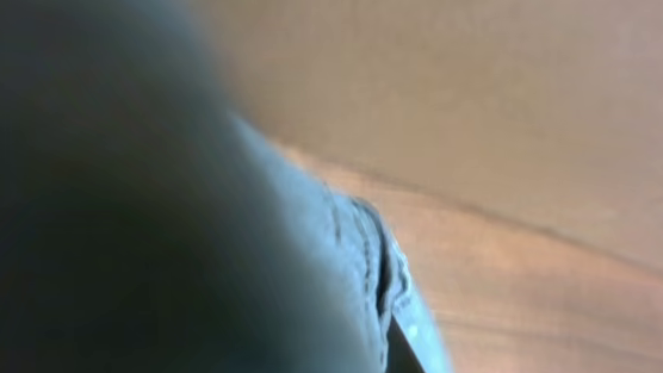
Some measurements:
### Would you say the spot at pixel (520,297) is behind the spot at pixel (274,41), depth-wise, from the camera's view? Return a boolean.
true

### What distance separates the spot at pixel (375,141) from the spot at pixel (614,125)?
about 0.225 metres

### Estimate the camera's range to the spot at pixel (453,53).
about 0.284 metres

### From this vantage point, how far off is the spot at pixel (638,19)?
about 0.238 metres

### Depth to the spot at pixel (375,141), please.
about 0.417 metres

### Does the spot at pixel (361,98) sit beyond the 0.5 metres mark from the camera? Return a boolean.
false

